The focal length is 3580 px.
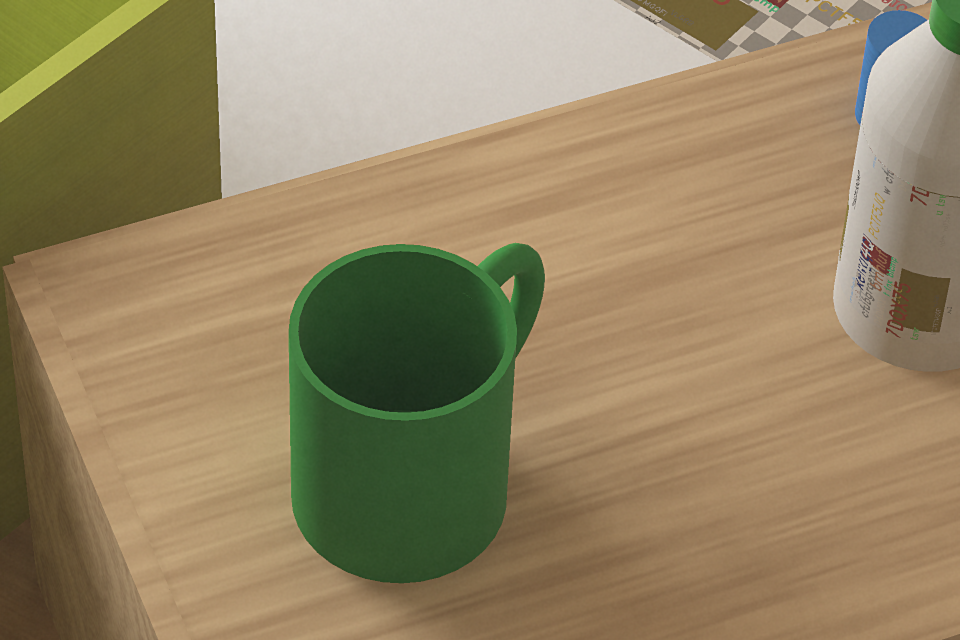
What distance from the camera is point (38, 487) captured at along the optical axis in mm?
1291

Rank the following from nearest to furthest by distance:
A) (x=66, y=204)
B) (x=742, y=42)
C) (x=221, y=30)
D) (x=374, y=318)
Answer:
(x=374, y=318)
(x=66, y=204)
(x=221, y=30)
(x=742, y=42)

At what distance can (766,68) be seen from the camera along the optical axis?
1.296 metres

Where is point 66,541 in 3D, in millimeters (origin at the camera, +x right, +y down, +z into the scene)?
(-146, 78, 1261)

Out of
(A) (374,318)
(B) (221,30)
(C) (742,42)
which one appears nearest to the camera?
(A) (374,318)

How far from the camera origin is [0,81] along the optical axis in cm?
141.5

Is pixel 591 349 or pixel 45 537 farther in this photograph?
pixel 45 537

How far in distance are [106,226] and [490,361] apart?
0.745 ft

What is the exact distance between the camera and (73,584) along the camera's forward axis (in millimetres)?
1275

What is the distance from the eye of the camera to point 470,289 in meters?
1.125

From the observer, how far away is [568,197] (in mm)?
1253

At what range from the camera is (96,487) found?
116.5cm

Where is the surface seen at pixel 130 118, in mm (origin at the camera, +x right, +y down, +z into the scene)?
(-125, -72, 1283)

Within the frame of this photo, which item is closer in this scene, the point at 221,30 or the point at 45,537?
the point at 45,537

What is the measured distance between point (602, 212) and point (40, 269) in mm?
196

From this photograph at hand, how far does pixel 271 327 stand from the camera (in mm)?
1211

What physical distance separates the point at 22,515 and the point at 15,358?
141 mm

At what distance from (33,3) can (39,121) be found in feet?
0.430

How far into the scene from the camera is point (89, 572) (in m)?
1.229

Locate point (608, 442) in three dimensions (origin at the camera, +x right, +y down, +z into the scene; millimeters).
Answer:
(42, 41, 1184)

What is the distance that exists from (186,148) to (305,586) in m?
0.240

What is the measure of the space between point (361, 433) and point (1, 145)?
8.34 inches
